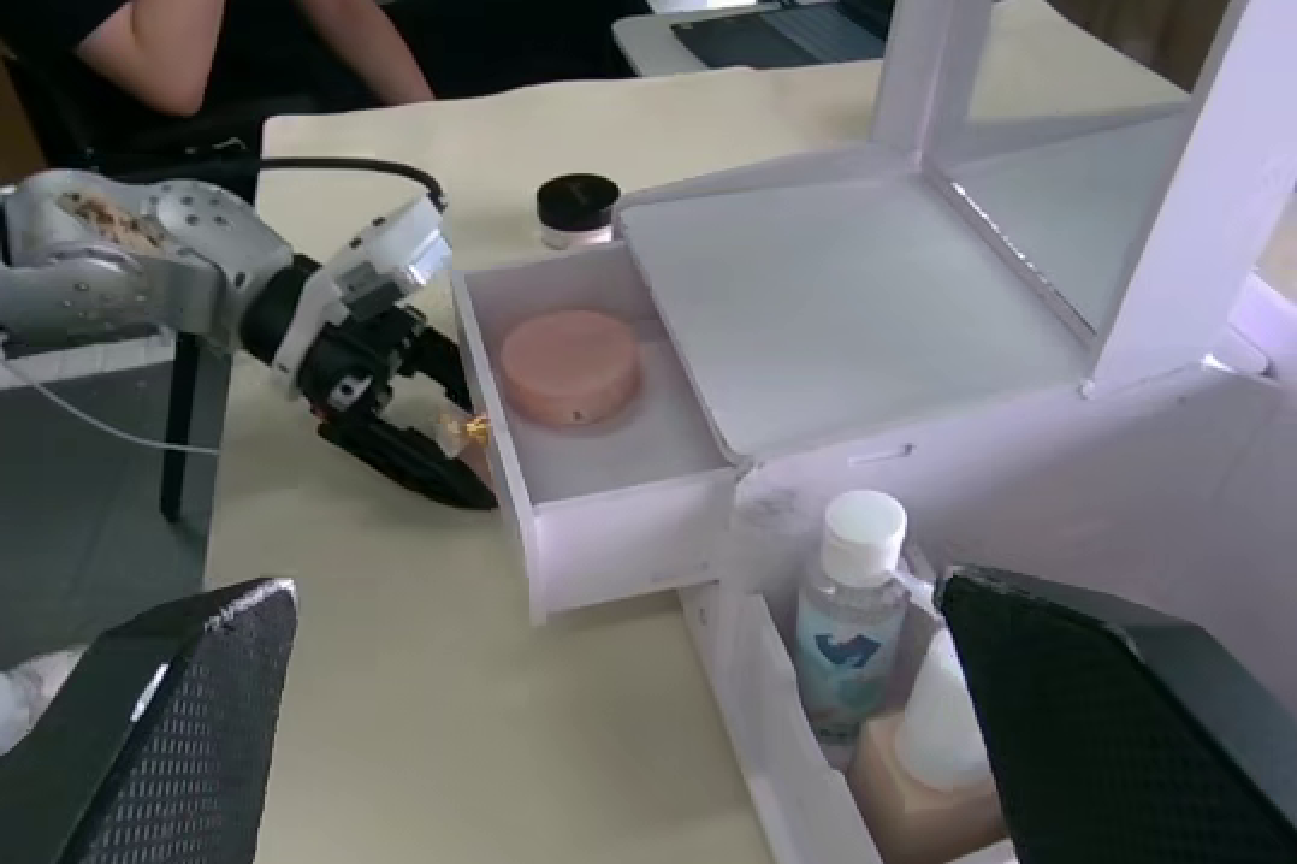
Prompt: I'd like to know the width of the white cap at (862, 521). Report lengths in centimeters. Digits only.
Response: 2.2

